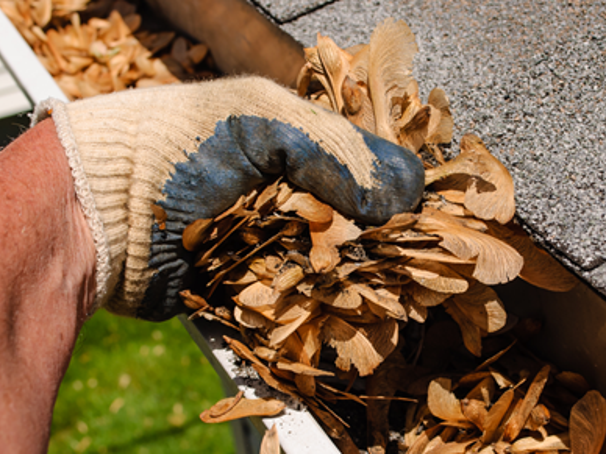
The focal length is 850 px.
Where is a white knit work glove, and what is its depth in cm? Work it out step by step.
Location: (208, 172)
Opposite edges: (77, 194), (408, 150)
Size in the image = √((408 - 77)² + (194 - 150)²) = 334 px
True size ≈ 14.9 cm
Distance = focal length · true size / size in the image = 850 · 14.9 / 334 = 37.9 cm
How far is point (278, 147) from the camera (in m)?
0.370
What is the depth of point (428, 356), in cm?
44.6
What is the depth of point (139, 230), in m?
0.383
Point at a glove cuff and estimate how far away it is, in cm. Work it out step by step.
Location: (81, 195)
Opposite edges: (52, 99), (105, 303)
Size in the image = √((105 - 52)² + (303 - 99)²) = 211 px
True size ≈ 9.4 cm
Distance = focal length · true size / size in the image = 850 · 9.4 / 211 = 37.9 cm
